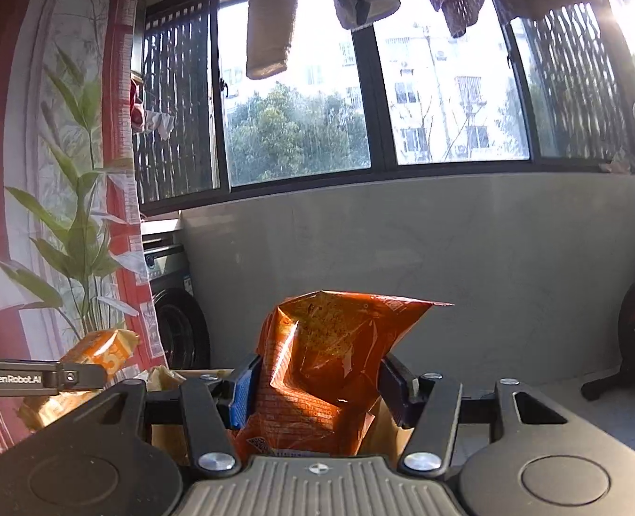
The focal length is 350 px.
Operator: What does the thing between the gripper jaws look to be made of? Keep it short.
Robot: shiny plastic or foil film
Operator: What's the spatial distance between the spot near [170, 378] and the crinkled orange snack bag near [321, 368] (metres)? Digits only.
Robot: 0.32
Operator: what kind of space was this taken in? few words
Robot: enclosed balcony or laundry area
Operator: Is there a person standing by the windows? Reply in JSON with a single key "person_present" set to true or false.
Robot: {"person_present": false}
